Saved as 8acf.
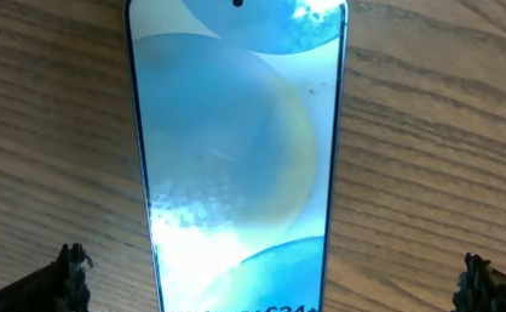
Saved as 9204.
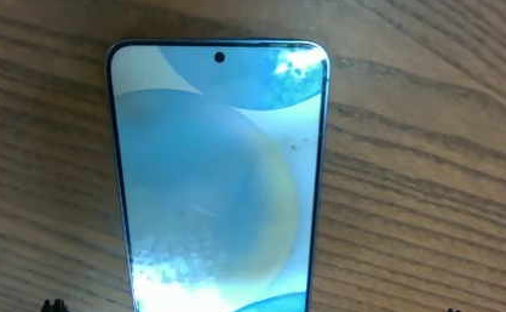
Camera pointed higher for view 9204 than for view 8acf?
Yes.
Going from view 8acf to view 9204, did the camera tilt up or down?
Up.
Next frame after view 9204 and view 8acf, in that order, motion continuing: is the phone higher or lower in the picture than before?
Higher.
